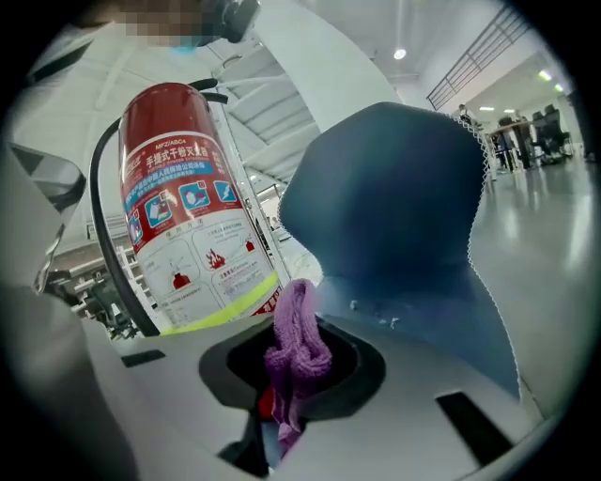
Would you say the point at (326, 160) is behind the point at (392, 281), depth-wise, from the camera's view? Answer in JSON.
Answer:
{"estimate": true}
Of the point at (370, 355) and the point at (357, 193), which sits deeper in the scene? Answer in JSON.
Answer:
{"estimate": "point at (357, 193)"}
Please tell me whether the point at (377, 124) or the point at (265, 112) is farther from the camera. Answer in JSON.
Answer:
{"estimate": "point at (265, 112)"}
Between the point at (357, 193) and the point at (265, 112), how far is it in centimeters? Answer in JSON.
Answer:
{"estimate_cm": 101.0}
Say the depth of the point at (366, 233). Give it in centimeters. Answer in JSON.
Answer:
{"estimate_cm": 28.6}
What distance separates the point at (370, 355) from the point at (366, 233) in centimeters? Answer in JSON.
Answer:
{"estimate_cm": 26.9}
